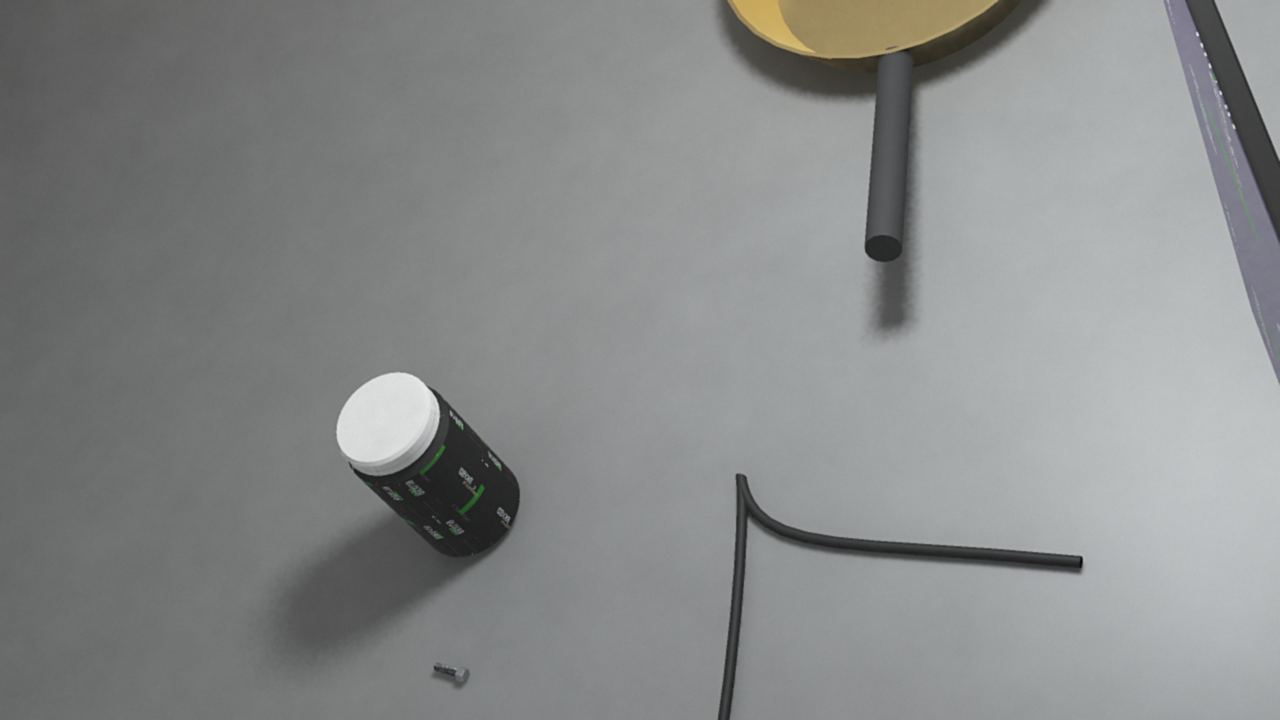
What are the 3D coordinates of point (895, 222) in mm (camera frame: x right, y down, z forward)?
(147, -79, 1143)

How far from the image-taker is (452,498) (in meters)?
1.17

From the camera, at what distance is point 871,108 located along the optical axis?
1.29 meters

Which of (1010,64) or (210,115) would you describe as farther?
(210,115)

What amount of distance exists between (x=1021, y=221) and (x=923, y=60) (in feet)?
0.48

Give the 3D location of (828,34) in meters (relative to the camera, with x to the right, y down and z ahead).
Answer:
(0.127, -0.219, 1.331)

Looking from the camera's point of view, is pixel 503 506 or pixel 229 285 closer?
pixel 503 506

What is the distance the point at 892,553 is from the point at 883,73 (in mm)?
314

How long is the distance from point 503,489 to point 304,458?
0.18m

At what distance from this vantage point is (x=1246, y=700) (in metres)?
0.99

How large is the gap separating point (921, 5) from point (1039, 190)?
0.18m

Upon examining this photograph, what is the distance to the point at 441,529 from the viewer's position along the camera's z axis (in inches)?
46.89

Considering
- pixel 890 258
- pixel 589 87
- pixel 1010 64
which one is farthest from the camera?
pixel 589 87

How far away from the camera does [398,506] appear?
3.846 feet

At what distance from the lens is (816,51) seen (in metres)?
1.33

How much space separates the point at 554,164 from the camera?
1375 millimetres

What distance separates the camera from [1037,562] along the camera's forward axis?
3.500 ft

